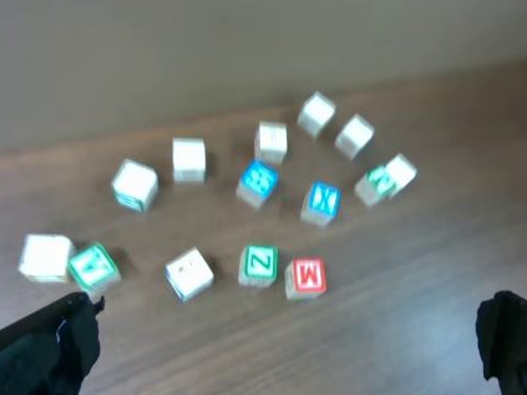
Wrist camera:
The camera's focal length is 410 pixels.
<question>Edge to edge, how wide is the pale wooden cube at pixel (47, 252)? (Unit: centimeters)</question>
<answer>About 3.6 cm, judging by the image.</answer>
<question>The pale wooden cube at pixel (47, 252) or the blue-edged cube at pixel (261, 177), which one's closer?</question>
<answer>The pale wooden cube, by the look of it.</answer>
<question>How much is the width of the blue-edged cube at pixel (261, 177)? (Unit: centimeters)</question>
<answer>Just about 3.2 cm.</answer>
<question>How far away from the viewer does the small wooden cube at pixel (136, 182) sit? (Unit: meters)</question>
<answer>I'd estimate 0.375 m.</answer>
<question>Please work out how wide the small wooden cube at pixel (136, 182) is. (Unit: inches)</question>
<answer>Maybe 1.5 in.</answer>
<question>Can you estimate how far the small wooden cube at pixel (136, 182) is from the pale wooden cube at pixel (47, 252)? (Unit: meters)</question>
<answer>They're about 0.091 m apart.</answer>
